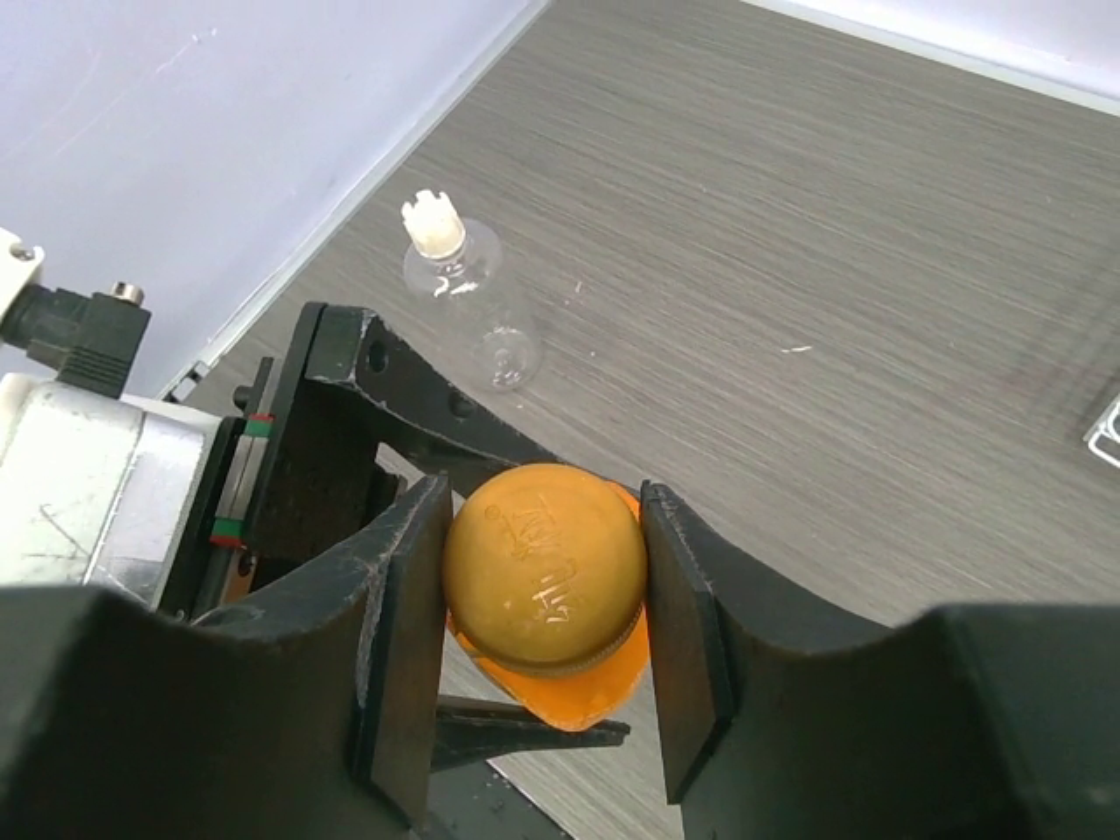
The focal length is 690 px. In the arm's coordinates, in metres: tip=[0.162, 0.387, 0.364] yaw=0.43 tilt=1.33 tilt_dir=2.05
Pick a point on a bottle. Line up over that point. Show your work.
Bottle: at (473, 298)
Where the gripper would land: (549, 501)
Gap right in the image ≈ -0.099 m
Gap up in the image ≈ 0.218 m
Image right, in the arm's axes = (cos(yaw), sin(yaw)) = (cos(0.43), sin(0.43)) = (0.909, 0.417)
Image up, in the arm's axes = (-sin(yaw), cos(yaw)) = (-0.417, 0.909)
Move = gap right × image right + gap up × image up = -0.099 × (0.909, 0.417) + 0.218 × (-0.417, 0.909) = (-0.181, 0.157) m
New position = tip + move = (0.162, 0.387) + (-0.181, 0.157) = (-0.019, 0.544) m
Length of the move = √((-0.181)² + 0.157²) = 0.240 m
Lined up already (within 0.02 m)? 0.240 ≥ 0.02, so no
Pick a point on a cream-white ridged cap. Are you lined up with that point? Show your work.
Cream-white ridged cap: at (438, 231)
Where the gripper would land: (549, 501)
Gap right in the image ≈ -0.103 m
Gap up in the image ≈ 0.228 m
Image right, in the arm's axes = (cos(yaw), sin(yaw)) = (cos(0.43), sin(0.43)) = (0.909, 0.417)
Image up, in the arm's axes = (-sin(yaw), cos(yaw)) = (-0.417, 0.909)
Move = gap right × image right + gap up × image up = -0.103 × (0.909, 0.417) + 0.228 × (-0.417, 0.909) = (-0.189, 0.164) m
New position = tip + move = (0.162, 0.387) + (-0.189, 0.164) = (-0.027, 0.551) m
Length of the move = √((-0.189)² + 0.164²) = 0.250 m
Lined up (within 0.02 m)? 0.250 ≥ 0.02, so no
